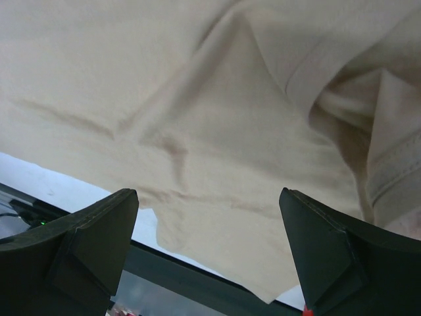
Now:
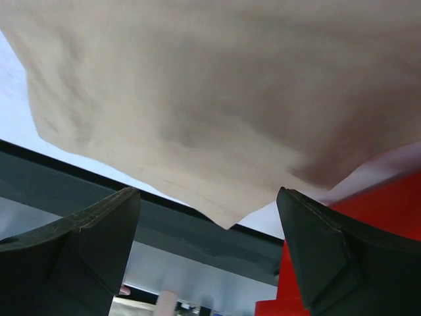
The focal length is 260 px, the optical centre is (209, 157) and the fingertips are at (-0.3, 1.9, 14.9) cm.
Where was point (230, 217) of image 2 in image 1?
[269, 294]
